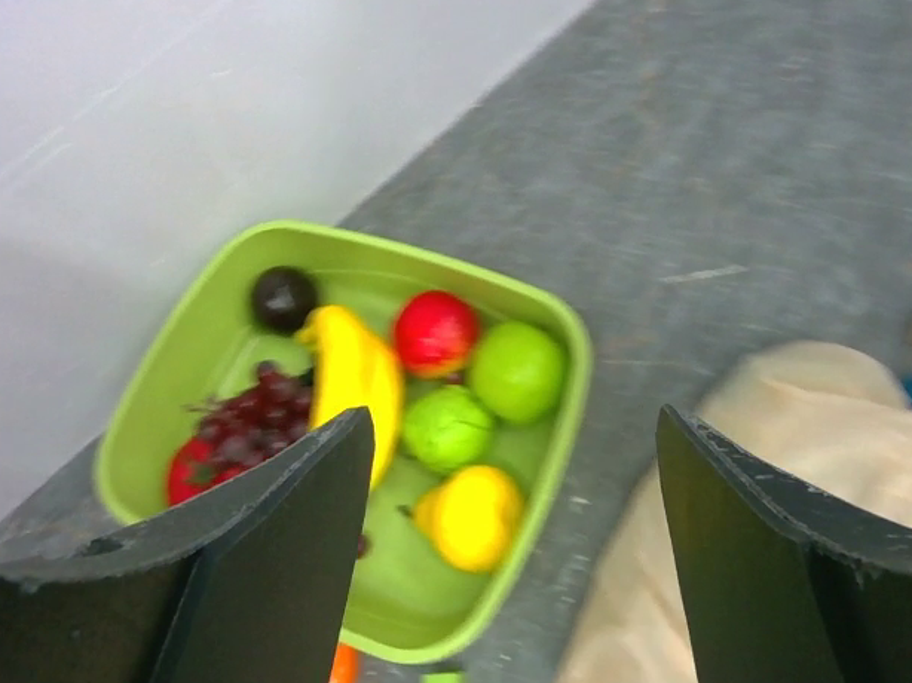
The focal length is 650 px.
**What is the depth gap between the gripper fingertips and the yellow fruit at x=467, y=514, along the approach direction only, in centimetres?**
10.8 cm.

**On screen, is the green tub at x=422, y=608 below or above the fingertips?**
Below.

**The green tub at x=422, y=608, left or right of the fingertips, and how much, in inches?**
Left 2.9 in.

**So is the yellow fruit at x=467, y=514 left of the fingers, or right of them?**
Left.

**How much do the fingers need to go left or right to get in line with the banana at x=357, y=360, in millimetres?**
Left 120 mm.

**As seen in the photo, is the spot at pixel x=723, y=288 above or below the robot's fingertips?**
Above.

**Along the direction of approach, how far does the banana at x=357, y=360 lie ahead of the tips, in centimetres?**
21.2 cm.

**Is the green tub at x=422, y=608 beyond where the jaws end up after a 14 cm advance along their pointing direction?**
No.

